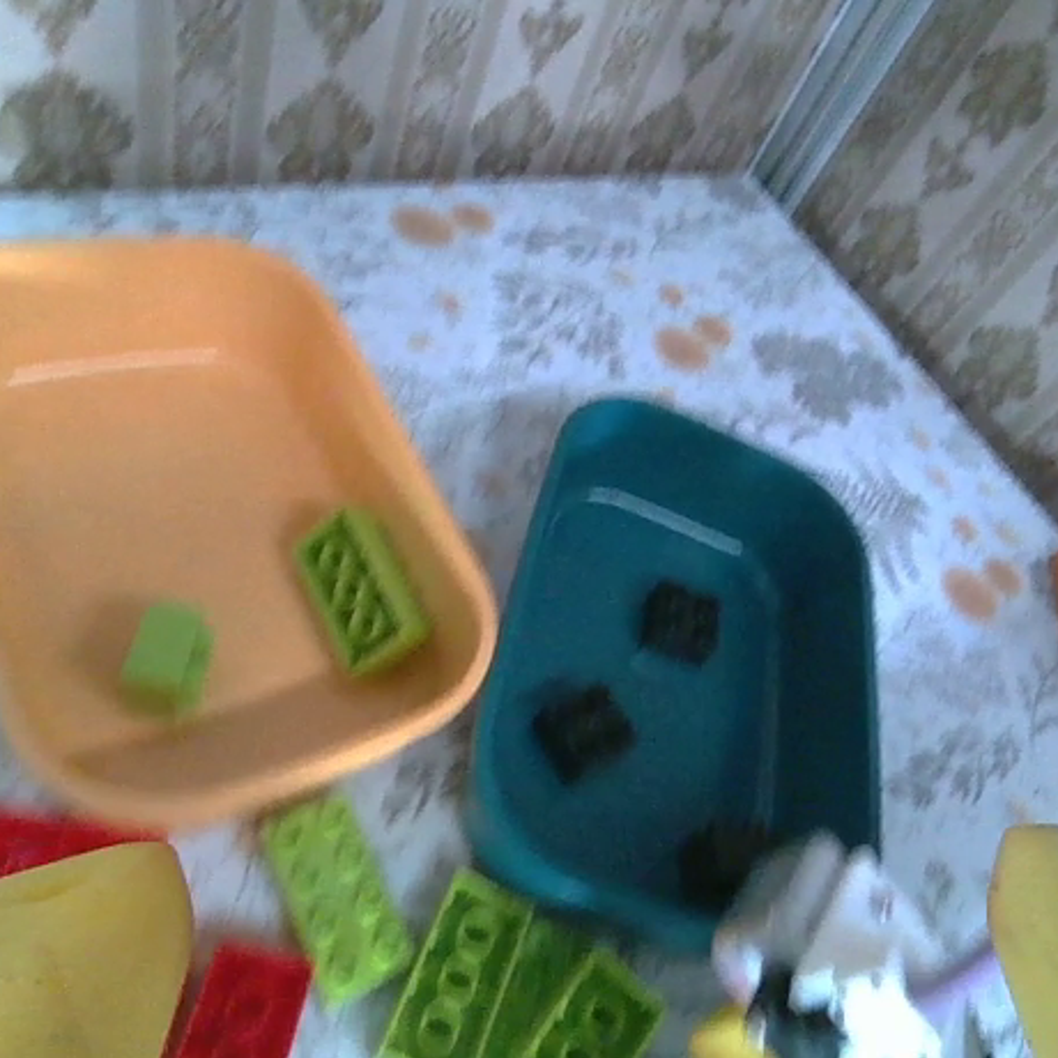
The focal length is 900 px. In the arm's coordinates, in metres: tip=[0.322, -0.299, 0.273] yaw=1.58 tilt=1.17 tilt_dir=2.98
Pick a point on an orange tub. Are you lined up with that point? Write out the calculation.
Orange tub: at (141, 415)
Where the gripper would land, going straight down: below the picture
Offset right in the picture ≈ -0.117 m
Offset up in the picture ≈ 0.268 m
Picture right, in the arm's axes = (cos(yaw), sin(yaw)) = (cos(1.58), sin(1.58)) = (-0.009, 1.000)
Picture up, in the arm's axes = (-sin(yaw), cos(yaw)) = (-1.000, -0.009)
Move = offset right × picture right + offset up × picture up = -0.117 × (-0.009, 1.000) + 0.268 × (-1.000, -0.009) = (-0.267, -0.119) m
New position = tip + move = (0.322, -0.299) + (-0.267, -0.119) = (0.055, -0.418) m
Length of the move = √((-0.267)² + (-0.119)²) = 0.292 m
Lined up (within 0.02 m)? 0.292 ≥ 0.02, so no
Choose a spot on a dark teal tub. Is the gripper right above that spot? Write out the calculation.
Dark teal tub: at (760, 734)
Where the gripper would land, going straight down: below the picture
Offset right in the picture ≈ 0.190 m
Offset up in the picture ≈ 0.172 m
Picture right, in the arm's axes = (cos(yaw), sin(yaw)) = (cos(1.58), sin(1.58)) = (-0.009, 1.000)
Picture up, in the arm's axes = (-sin(yaw), cos(yaw)) = (-1.000, -0.009)
Move = offset right × picture right + offset up × picture up = 0.190 × (-0.009, 1.000) + 0.172 × (-1.000, -0.009) = (-0.174, 0.188) m
New position = tip + move = (0.322, -0.299) + (-0.174, 0.188) = (0.148, -0.111) m
Length of the move = √((-0.174)² + 0.188²) = 0.256 m
Lined up (within 0.02 m)? 0.256 ≥ 0.02, so no
